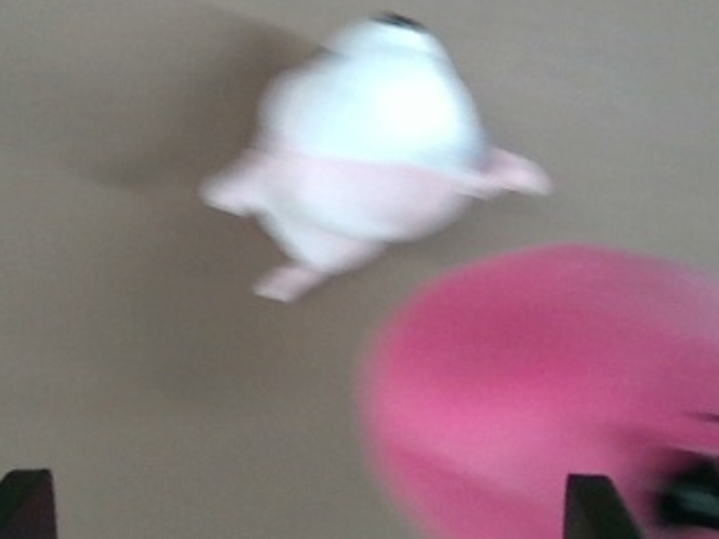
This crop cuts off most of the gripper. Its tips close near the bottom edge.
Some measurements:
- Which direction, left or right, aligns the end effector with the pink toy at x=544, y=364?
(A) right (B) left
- A
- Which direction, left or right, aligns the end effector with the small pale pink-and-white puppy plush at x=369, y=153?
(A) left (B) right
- B
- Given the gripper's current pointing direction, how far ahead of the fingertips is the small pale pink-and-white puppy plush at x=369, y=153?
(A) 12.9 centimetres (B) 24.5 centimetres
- B
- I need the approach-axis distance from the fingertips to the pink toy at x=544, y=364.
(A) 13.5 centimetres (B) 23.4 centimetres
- A
